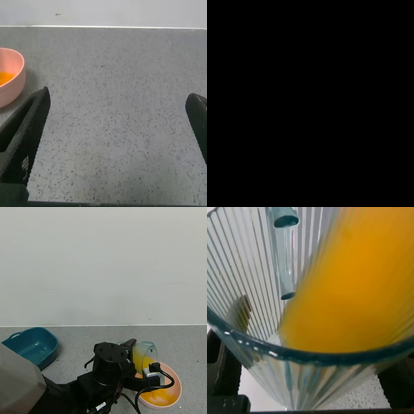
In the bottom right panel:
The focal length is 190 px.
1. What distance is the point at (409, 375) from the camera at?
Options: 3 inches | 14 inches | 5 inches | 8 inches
3 inches
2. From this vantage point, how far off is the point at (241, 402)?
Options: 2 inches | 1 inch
2 inches
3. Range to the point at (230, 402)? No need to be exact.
2 inches
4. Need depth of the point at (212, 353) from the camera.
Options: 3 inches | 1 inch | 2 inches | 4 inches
3 inches
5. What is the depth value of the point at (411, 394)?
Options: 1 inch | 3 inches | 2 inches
3 inches
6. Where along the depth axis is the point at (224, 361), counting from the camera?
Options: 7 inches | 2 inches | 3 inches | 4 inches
3 inches
